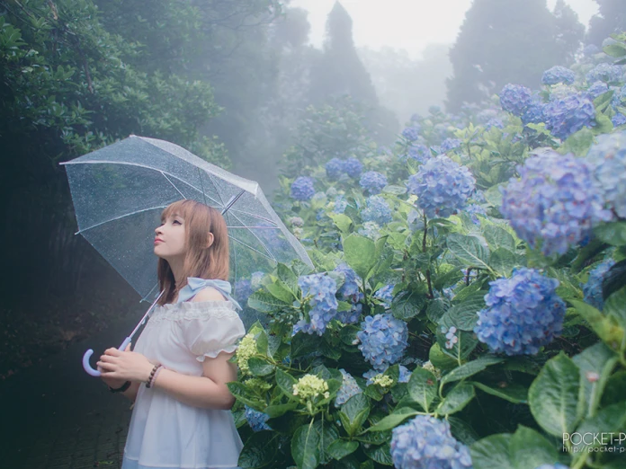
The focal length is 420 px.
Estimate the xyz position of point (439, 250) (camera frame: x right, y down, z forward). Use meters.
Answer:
(0.39, 0.05, 1.28)

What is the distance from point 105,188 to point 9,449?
113 inches

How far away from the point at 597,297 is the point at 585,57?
28.6ft

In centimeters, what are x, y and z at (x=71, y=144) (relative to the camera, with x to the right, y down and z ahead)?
(-258, -97, 456)

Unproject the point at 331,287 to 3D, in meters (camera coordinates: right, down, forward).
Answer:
(0.06, 0.16, 1.25)

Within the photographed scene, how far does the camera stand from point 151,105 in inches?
243

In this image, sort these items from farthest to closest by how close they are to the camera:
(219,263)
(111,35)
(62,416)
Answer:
(111,35), (62,416), (219,263)

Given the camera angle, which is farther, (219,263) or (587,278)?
(219,263)

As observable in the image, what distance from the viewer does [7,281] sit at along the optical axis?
6.05m

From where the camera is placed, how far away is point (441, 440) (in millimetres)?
839

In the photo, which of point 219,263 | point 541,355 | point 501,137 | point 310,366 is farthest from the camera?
point 501,137

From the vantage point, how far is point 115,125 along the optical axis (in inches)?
227

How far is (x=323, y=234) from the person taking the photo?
292 cm

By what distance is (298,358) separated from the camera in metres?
1.48

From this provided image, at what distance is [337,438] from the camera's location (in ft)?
3.78

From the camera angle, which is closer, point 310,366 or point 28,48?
point 310,366

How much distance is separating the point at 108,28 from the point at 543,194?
7.41 metres

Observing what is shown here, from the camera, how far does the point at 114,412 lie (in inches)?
167

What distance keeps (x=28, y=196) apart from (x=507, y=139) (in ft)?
18.9

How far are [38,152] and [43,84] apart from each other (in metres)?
1.05

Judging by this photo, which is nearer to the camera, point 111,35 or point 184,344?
point 184,344

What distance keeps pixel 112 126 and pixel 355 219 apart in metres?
4.59

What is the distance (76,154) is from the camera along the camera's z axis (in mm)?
4589
